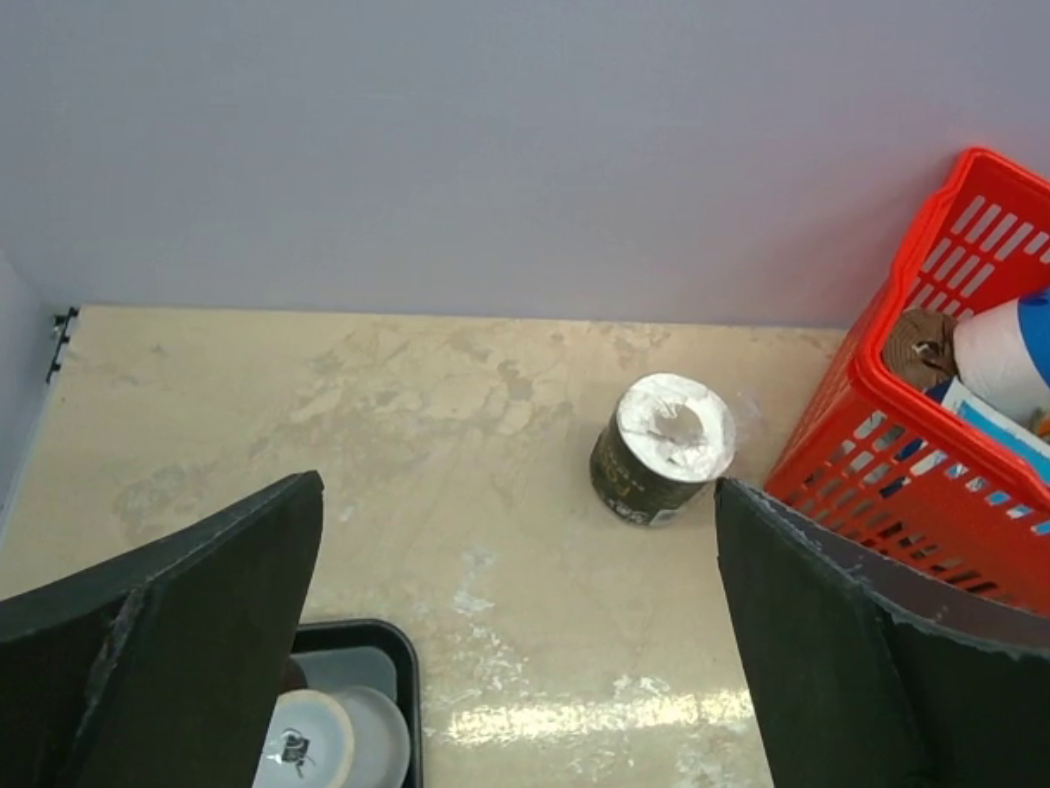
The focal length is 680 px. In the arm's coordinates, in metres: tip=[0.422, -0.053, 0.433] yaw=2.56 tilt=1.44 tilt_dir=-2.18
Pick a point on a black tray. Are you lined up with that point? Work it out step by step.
Black tray: pixel (341, 654)
Spot straight below the gripper: (442, 729)
Offset right in the image ≈ -0.079 m
Offset up in the image ≈ 0.050 m
Image right, in the arm's axes = (cos(yaw), sin(yaw)) = (cos(2.56), sin(2.56)) = (-0.836, 0.549)
Image up, in the arm's axes = (-sin(yaw), cos(yaw)) = (-0.549, -0.836)
Move = offset right × image right + offset up × image up = -0.079 × (-0.836, 0.549) + 0.050 × (-0.549, -0.836) = (0.039, -0.085) m
Target = tip + move = (0.422, -0.053) + (0.039, -0.085) = (0.461, -0.138) m
Distance to move = √(0.039² + (-0.085)²) = 0.094 m
Lined up (within 0.02 m)? 0.094 ≥ 0.02, so no
